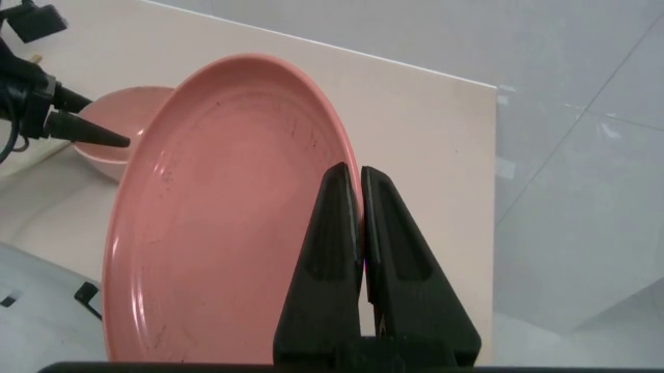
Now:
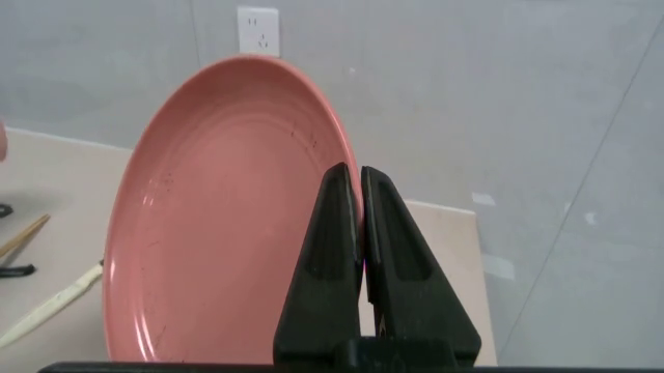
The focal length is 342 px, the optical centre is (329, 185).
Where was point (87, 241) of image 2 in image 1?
[85, 85]
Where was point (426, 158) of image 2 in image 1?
[451, 16]
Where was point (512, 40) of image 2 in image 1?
out of view
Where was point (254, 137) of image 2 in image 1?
moved
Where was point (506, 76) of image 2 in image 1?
out of view
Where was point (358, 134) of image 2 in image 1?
out of view
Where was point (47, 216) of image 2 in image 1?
[37, 56]
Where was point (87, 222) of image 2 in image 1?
[82, 66]
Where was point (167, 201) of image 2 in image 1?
moved
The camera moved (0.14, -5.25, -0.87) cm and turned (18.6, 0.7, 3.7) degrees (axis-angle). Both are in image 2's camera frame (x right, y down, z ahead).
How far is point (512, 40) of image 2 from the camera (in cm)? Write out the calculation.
In image 1: out of view, so can't triangulate
Estimated depth ≈ 56.3 cm
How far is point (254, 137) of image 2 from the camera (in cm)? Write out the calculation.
In image 1: it moved, so can't triangulate
Estimated depth ≈ 18.3 cm
